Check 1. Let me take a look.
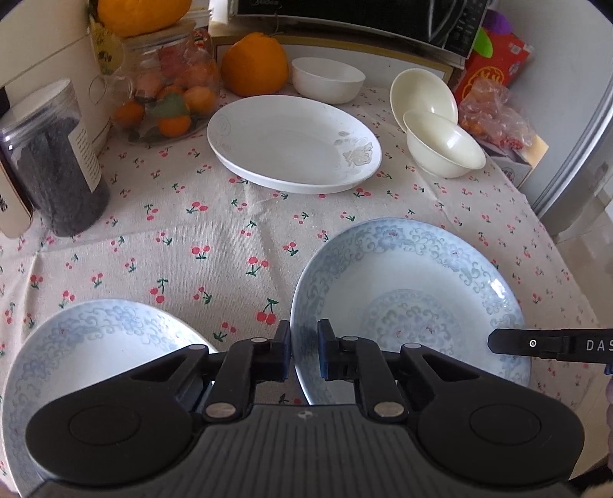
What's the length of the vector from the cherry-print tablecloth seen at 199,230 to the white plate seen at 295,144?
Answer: Approx. 15.2 centimetres.
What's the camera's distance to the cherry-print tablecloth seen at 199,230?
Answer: Approx. 21.0 centimetres.
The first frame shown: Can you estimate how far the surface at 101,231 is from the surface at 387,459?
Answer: Approx. 25.0 centimetres.
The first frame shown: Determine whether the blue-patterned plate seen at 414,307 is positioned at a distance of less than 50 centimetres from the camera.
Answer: Yes.
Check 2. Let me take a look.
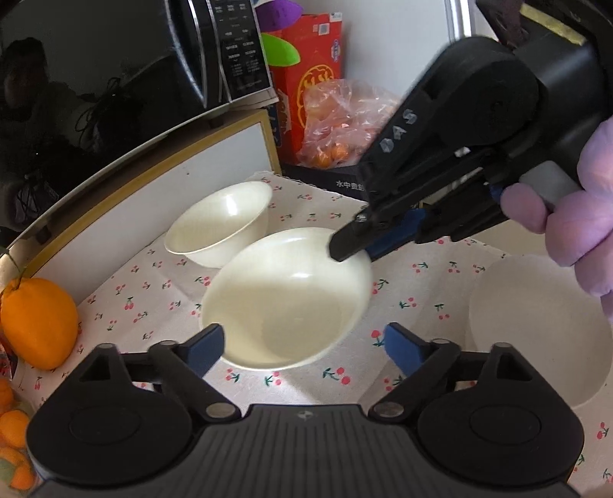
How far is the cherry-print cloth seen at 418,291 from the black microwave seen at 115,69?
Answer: Approx. 36.4 centimetres.
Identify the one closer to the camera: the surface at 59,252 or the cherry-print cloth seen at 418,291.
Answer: The cherry-print cloth seen at 418,291.
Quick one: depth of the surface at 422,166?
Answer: Approx. 9.9 centimetres.
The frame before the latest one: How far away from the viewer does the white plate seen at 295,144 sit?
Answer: Approx. 29.4 centimetres.
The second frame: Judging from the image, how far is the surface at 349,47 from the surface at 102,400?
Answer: Approx. 82.3 centimetres.
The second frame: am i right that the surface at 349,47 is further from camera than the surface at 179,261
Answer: Yes.
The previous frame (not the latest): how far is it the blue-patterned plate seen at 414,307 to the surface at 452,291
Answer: Approx. 3.6 centimetres.
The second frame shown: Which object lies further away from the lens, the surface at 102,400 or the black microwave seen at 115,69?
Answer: The black microwave seen at 115,69.
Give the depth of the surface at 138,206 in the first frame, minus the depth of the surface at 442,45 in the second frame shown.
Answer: -23.5 centimetres.
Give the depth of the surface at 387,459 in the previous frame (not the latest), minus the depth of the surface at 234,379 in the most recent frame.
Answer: -14.1 centimetres.
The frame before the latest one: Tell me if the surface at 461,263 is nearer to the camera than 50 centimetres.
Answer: Yes.
